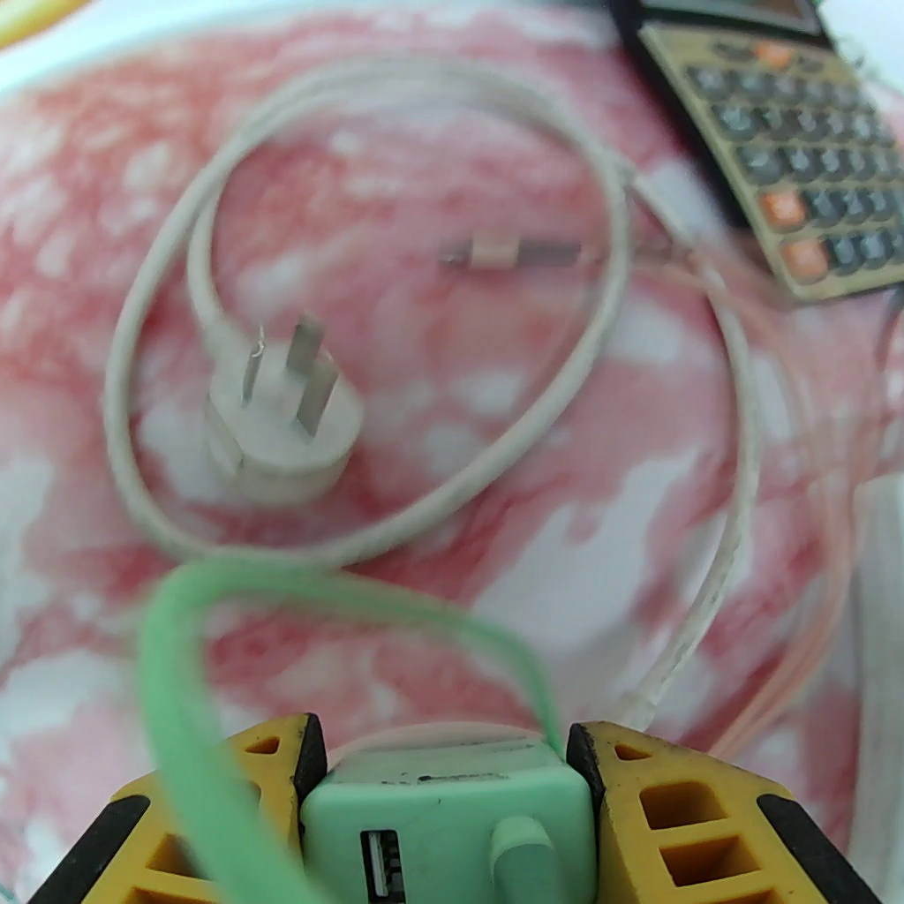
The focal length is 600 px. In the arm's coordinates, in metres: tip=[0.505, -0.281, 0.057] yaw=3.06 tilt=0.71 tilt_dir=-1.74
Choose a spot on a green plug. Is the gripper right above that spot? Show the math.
Green plug: pixel (431, 817)
Spot straight below the gripper: (417, 729)
Gap right in the image ≈ -0.002 m
Gap up in the image ≈ -0.005 m
Image right, in the arm's axes = (cos(yaw), sin(yaw)) = (cos(3.06), sin(3.06)) = (-0.997, 0.082)
Image up, in the arm's axes = (-sin(yaw), cos(yaw)) = (-0.082, -0.997)
Move = gap right × image right + gap up × image up = -0.002 × (-0.997, 0.082) + (-0.005) × (-0.082, -0.997) = (0.002, 0.005) m
New position = tip + move = (0.505, -0.281) + (0.002, 0.005) = (0.507, -0.276) m
Distance to move = √(0.002² + 0.005²) = 0.005 m
Lined up (within 0.02 m)? 0.005 < 0.02, so yes
